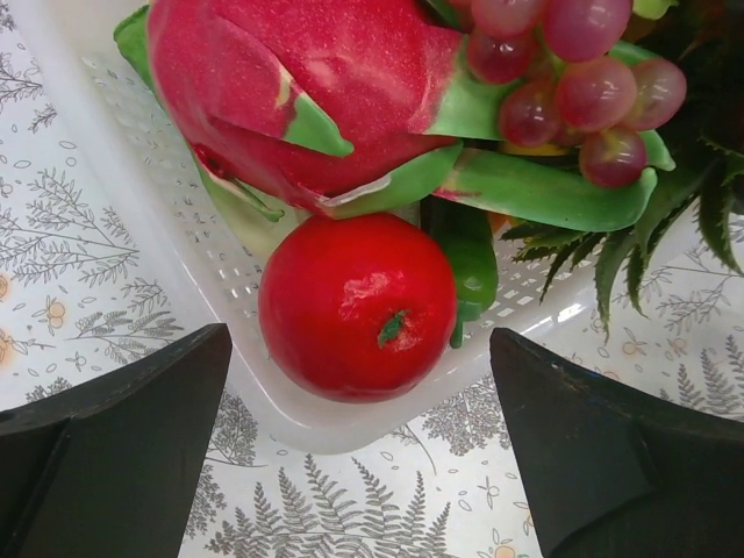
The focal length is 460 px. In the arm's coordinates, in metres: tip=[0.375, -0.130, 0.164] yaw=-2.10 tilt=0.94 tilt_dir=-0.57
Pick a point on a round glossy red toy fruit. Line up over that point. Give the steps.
Round glossy red toy fruit: pixel (357, 297)
Where the gripper would land: (358, 338)
Offset right in the image ≈ -0.001 m
Offset up in the image ≈ 0.013 m
Image right, in the arm's axes = (cos(yaw), sin(yaw)) = (cos(-2.10), sin(-2.10)) = (-0.505, -0.863)
Image up, in the arm's axes = (-sin(yaw), cos(yaw)) = (0.863, -0.505)
Move = offset right · image right + offset up · image up = -0.001 · (-0.505, -0.863) + 0.013 · (0.863, -0.505) = (0.012, -0.006) m
Goal = tip + move = (0.375, -0.130) + (0.012, -0.006) = (0.387, -0.136) m
Length of the move = √(0.012² + (-0.006)²) = 0.013 m
Lined up to begin with (within 0.02 m)? 0.013 < 0.02, so yes
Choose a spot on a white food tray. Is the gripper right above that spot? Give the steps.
White food tray: pixel (135, 151)
Where the gripper would land: (358, 338)
Offset right in the image ≈ -0.095 m
Offset up in the image ≈ 0.078 m
Image right, in the arm's axes = (cos(yaw), sin(yaw)) = (cos(-2.10), sin(-2.10)) = (-0.505, -0.863)
Image up, in the arm's axes = (-sin(yaw), cos(yaw)) = (0.863, -0.505)
Move = offset right · image right + offset up · image up = -0.095 · (-0.505, -0.863) + 0.078 · (0.863, -0.505) = (0.115, 0.043) m
Goal = tip + move = (0.375, -0.130) + (0.115, 0.043) = (0.490, -0.087) m
Length of the move = √(0.115² + 0.043²) = 0.123 m
Lined up (within 0.02 m)? 0.123 ≥ 0.02, so no
